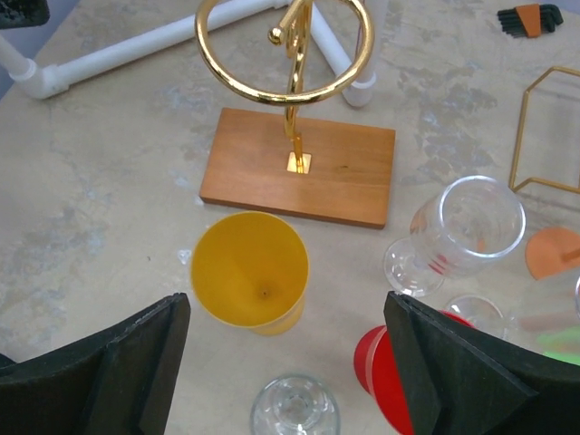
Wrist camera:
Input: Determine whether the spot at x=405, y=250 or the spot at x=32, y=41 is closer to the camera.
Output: spot at x=405, y=250
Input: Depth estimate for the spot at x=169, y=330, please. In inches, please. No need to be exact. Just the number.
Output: 5
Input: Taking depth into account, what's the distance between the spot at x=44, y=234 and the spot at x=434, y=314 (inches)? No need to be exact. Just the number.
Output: 19
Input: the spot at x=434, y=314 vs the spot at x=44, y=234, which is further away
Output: spot at x=44, y=234
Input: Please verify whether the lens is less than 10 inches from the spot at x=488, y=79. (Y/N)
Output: N
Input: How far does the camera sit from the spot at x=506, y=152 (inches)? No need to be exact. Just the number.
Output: 19
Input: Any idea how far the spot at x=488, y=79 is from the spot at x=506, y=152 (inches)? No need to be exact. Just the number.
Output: 4
